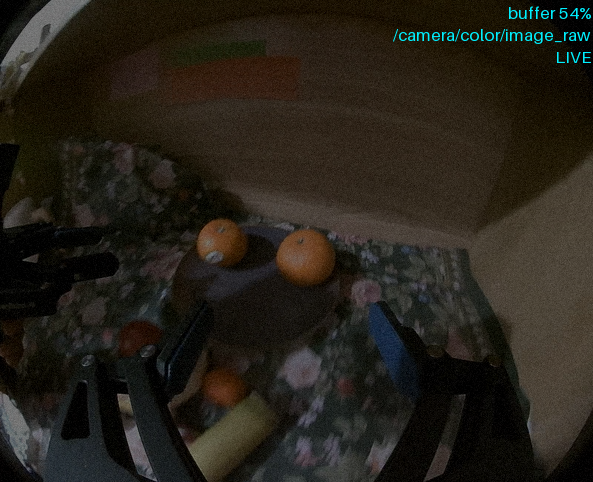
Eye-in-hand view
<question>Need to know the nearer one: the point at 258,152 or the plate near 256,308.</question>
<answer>the plate near 256,308</answer>
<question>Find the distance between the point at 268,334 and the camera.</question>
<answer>209 mm</answer>
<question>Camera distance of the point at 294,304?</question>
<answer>248 mm</answer>
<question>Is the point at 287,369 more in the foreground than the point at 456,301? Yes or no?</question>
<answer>yes</answer>
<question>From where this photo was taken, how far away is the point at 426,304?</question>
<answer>255 mm</answer>
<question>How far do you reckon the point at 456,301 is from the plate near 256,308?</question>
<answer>276 mm</answer>
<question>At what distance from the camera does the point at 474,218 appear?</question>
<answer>279 mm</answer>
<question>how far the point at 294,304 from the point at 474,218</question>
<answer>313 mm</answer>
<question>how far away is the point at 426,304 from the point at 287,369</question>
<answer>196 mm</answer>
